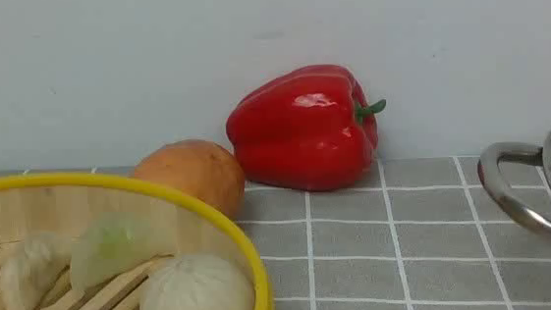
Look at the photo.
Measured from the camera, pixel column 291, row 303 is 455 millimeters away.
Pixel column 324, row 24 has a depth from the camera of 569 millimeters.
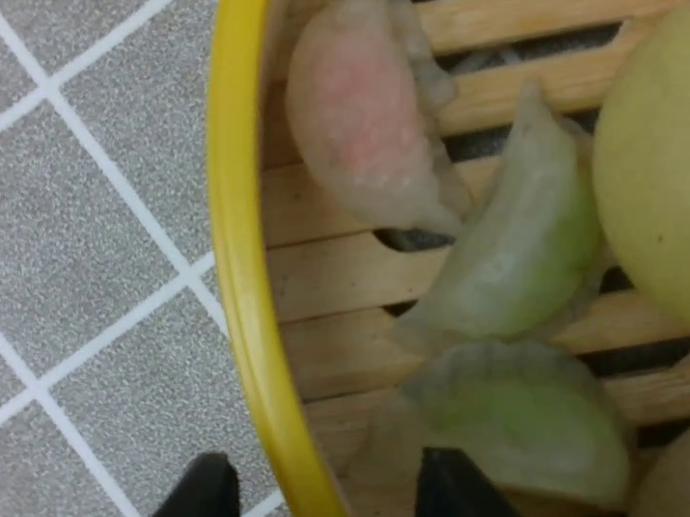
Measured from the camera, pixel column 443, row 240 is 154 millimeters away.
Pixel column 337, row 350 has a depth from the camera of 152 millimeters.
